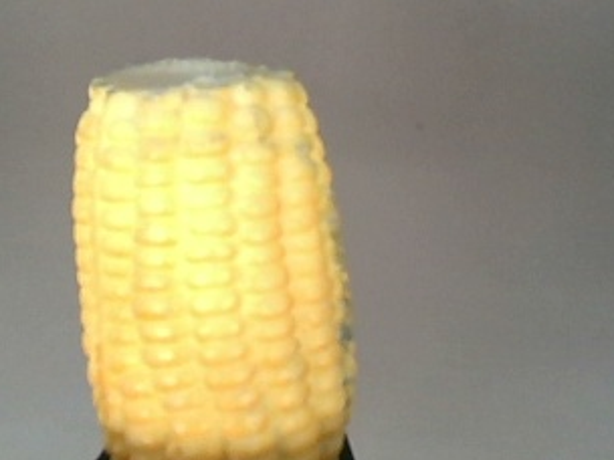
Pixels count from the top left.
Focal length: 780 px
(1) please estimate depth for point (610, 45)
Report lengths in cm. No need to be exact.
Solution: approximately 39cm
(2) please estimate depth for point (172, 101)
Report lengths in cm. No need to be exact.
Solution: approximately 12cm
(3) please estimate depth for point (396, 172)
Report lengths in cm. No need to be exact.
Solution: approximately 43cm
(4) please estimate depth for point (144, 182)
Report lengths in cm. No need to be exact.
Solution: approximately 12cm
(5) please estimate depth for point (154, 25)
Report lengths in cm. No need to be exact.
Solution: approximately 39cm
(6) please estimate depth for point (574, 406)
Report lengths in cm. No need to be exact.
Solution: approximately 52cm
